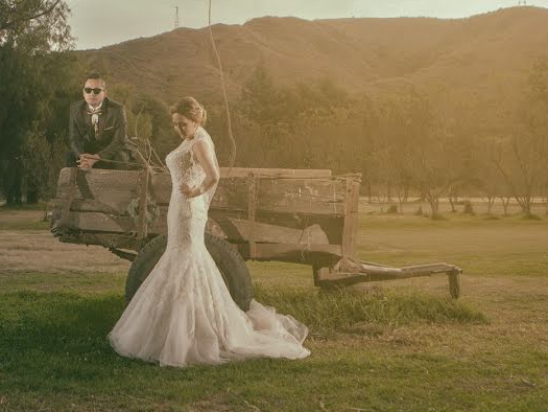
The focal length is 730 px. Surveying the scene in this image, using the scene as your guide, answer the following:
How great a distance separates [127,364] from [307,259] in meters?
2.84

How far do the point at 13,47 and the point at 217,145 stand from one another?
1608 centimetres

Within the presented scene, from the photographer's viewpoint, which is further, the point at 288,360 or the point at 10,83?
the point at 10,83

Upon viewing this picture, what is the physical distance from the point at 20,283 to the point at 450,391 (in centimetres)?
980

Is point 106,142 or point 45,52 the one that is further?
point 45,52

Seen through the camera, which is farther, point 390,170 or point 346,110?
point 346,110

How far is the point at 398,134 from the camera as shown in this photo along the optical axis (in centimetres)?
5467

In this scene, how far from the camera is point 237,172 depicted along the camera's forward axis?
28.9ft

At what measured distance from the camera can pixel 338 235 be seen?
867cm

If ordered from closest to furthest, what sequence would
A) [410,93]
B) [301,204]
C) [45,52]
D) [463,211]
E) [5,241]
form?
[301,204] < [5,241] < [45,52] < [463,211] < [410,93]

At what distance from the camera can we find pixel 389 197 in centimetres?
5972

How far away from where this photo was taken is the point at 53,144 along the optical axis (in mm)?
45748

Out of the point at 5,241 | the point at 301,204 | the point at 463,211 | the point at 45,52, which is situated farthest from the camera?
the point at 463,211

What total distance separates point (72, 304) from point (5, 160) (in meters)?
47.2

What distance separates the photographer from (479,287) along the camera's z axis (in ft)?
45.6

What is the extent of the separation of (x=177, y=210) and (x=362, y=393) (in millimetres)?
2510

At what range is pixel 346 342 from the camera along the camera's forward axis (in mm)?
8191

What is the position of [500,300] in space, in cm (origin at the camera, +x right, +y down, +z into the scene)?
(354, 148, 1199)

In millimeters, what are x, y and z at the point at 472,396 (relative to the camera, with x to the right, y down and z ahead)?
(1561, 1509, 6046)

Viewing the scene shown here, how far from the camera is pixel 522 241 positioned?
1082 inches

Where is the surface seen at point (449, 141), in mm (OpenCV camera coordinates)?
(12610, -4683, 54313)

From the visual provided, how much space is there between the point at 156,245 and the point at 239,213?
1.12 meters

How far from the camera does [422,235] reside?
1211 inches
